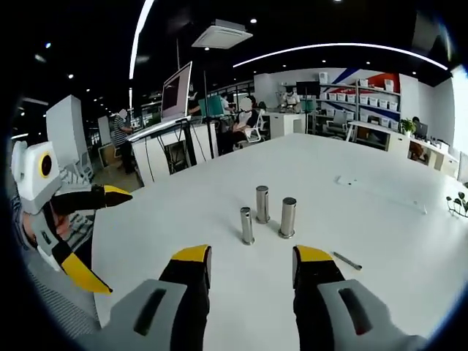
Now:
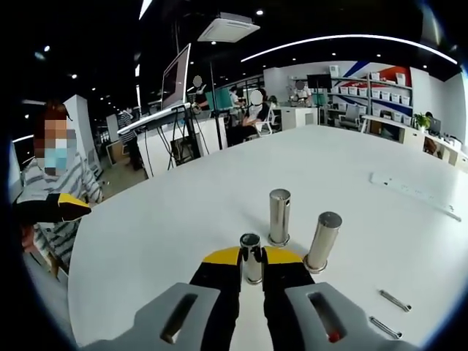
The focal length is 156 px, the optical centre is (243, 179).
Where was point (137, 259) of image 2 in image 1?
[163, 239]
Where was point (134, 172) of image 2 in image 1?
[127, 176]
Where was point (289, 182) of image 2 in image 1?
[271, 183]
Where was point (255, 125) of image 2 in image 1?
[245, 131]
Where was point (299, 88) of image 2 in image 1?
[288, 95]
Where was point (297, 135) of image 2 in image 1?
[282, 144]
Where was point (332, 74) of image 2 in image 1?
[321, 81]
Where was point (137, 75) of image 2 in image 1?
[131, 78]
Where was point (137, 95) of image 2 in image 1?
[129, 97]
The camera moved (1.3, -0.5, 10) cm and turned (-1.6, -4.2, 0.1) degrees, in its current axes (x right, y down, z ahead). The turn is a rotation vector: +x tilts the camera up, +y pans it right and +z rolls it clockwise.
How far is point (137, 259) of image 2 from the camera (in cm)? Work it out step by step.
In image 1: (163, 239)
Lens distortion: too large to triangulate
Depth by eye ≈ 14.5 cm
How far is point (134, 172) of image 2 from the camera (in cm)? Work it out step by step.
In image 1: (127, 176)
Lens distortion: too large to triangulate
Depth by eye ≈ 269.2 cm
